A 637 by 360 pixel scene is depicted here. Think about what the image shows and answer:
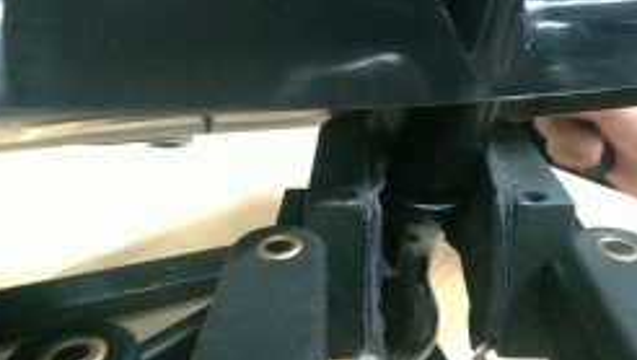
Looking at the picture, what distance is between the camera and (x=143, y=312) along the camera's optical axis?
0.328 meters

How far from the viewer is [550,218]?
0.075 meters

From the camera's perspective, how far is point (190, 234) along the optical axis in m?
0.393

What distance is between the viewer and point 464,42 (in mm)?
78

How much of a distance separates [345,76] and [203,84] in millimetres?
18

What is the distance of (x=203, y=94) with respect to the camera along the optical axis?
0.213ft

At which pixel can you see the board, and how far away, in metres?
(135, 1), 0.058 metres

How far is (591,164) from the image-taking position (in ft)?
1.094

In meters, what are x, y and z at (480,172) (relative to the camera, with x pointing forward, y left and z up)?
(0.090, -0.027, 0.001)

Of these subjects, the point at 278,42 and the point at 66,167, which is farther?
the point at 66,167

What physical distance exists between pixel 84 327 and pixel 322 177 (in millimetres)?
37

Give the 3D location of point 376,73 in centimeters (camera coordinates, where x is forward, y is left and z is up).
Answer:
(7.3, -0.8, 1.4)

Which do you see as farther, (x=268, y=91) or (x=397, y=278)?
(x=397, y=278)

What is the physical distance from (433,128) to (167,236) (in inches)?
12.85

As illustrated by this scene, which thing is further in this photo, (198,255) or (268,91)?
(198,255)

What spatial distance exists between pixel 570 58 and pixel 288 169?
41.0cm

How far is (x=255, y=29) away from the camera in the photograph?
64mm

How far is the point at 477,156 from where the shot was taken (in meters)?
0.090
